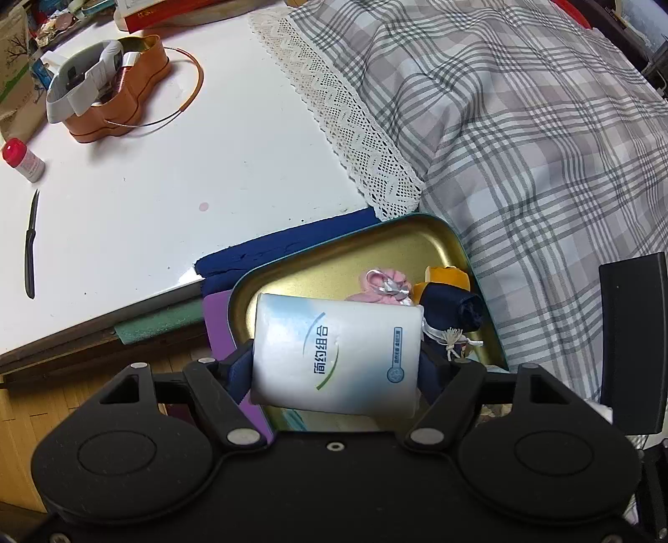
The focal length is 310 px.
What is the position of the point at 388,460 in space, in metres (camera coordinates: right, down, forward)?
(0.010, 0.038, 0.055)

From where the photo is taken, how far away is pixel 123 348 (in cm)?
47.5

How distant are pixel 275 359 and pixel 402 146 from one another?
0.252 m

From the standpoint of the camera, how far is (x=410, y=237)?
0.896 feet

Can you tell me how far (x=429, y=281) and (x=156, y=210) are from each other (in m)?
0.273

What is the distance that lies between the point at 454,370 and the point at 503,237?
0.582 ft

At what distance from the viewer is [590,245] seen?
0.217 m

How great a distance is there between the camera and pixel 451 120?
23.8 cm

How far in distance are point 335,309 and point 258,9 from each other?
1.770 feet

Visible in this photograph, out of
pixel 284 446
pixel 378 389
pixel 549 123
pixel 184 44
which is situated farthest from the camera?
pixel 184 44

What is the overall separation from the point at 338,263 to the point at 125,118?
31.9 centimetres

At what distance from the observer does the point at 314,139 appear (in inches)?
12.41

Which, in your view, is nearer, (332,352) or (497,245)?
(332,352)

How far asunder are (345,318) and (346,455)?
0.208 ft

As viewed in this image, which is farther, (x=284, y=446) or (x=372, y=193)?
(x=372, y=193)

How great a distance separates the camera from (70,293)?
0.825ft

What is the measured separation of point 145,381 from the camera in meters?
0.077

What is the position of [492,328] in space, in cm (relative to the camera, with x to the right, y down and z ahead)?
(13.1, 4.7, 23.6)

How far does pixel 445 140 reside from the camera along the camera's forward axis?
0.240 m

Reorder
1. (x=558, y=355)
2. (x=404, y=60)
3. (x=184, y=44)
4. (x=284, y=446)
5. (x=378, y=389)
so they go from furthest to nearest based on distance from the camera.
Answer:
(x=184, y=44)
(x=404, y=60)
(x=558, y=355)
(x=378, y=389)
(x=284, y=446)

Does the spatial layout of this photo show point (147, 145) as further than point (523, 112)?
Yes

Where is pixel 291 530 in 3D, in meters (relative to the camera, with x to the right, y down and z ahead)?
(-0.007, 0.041, 0.037)

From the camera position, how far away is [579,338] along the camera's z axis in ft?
0.647
